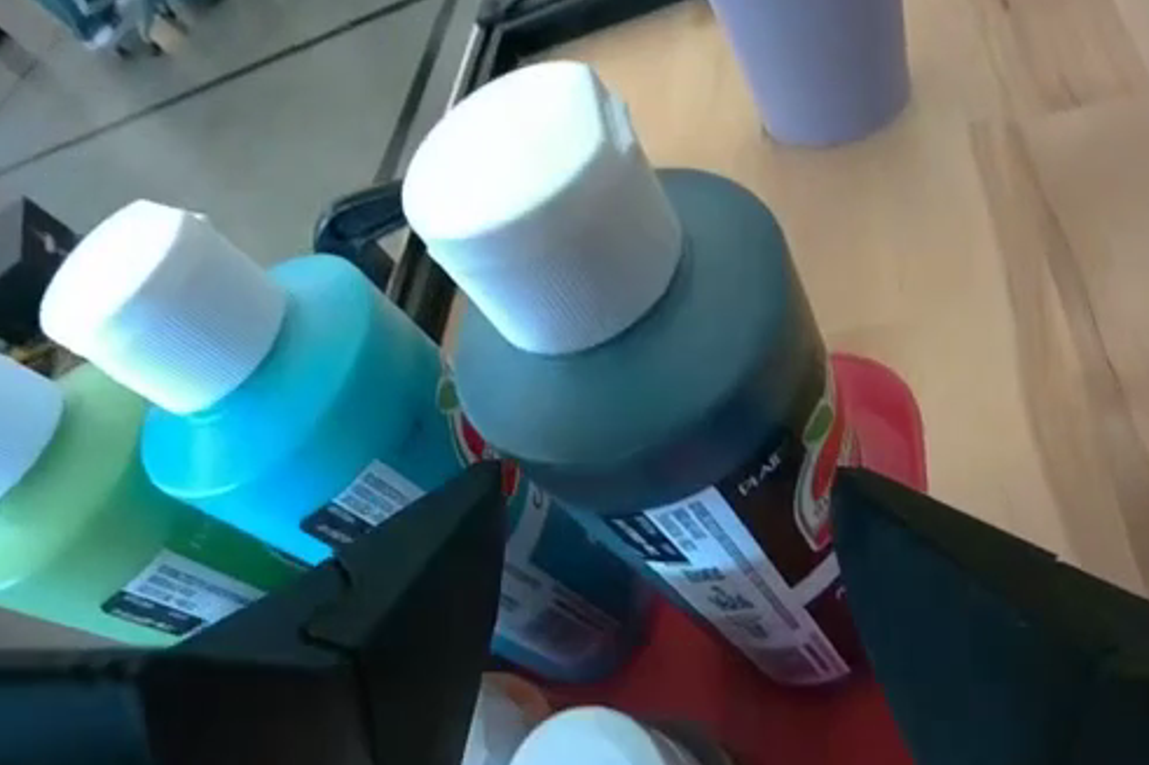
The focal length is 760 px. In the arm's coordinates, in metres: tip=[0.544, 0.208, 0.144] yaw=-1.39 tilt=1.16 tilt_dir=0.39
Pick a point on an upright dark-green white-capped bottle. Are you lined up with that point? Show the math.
Upright dark-green white-capped bottle: pixel (651, 391)
Where the gripper would land if it went straight down: (671, 494)
Error right in the image ≈ 0.008 m (measured in the arm's xy plane; from this camera angle, the point appears left of the landing spot)
Error up in the image ≈ -0.002 m
Image right, in the arm's axes = (cos(yaw), sin(yaw)) = (cos(-1.39), sin(-1.39)) = (0.180, -0.984)
Image up, in the arm's axes = (-sin(yaw), cos(yaw)) = (0.984, 0.180)
Move = error right · image right + error up · image up = 0.008 · (0.180, -0.984) + (-0.002) · (0.984, 0.180) = (-0.001, -0.008) m
Goal = tip + move = (0.544, 0.208) + (-0.001, -0.008) = (0.543, 0.200) m
Distance to move = √((-0.001)² + (-0.008)²) = 0.008 m
Lined up (within 0.02 m)? 0.008 < 0.02, so yes
